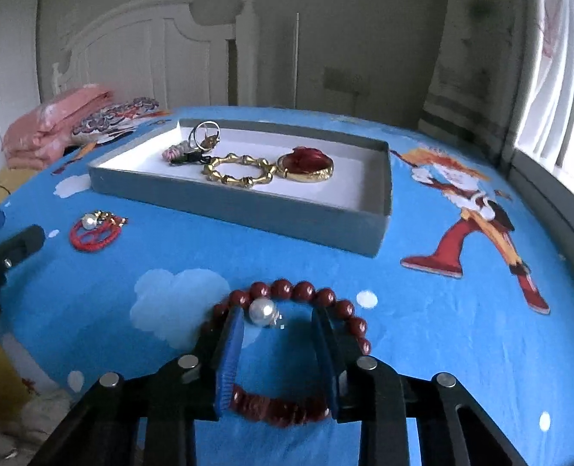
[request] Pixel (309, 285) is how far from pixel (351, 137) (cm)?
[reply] about 21.7 cm
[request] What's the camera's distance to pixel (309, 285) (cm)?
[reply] about 13.9 cm
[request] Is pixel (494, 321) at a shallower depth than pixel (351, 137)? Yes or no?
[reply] yes
